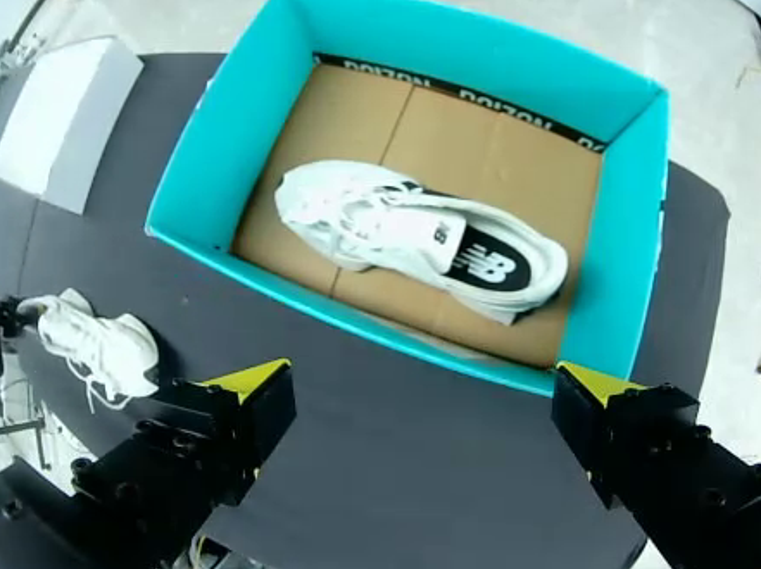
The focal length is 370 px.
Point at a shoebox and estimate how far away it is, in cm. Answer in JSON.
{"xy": [501, 116], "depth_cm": 41.8}
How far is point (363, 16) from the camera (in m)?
0.321
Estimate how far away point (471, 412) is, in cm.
36.4
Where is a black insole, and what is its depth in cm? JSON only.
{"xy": [485, 262], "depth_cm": 34.1}
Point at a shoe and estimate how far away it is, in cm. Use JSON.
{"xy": [363, 216], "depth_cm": 30.4}
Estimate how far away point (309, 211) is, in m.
0.308
